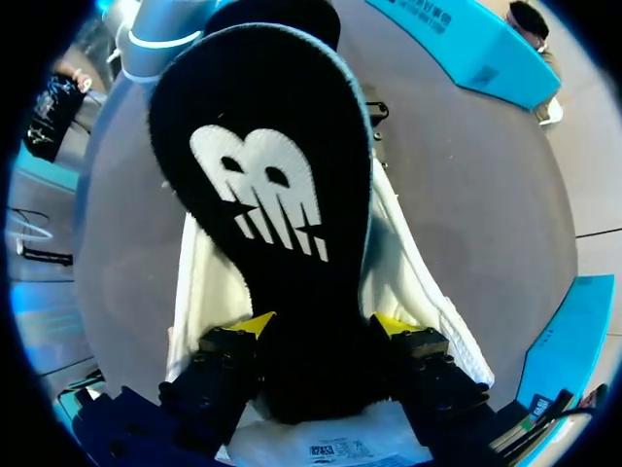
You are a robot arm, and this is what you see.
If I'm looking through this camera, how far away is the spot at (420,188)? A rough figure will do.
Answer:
16 centimetres.
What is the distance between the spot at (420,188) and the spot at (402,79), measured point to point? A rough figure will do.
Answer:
15 centimetres.
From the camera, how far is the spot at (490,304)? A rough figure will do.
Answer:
16 centimetres.
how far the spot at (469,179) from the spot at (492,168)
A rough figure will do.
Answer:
5 centimetres.
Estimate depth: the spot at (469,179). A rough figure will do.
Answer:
17 centimetres.
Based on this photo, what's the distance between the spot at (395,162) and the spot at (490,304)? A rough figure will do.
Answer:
18 centimetres.
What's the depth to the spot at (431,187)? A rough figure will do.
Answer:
16 centimetres.
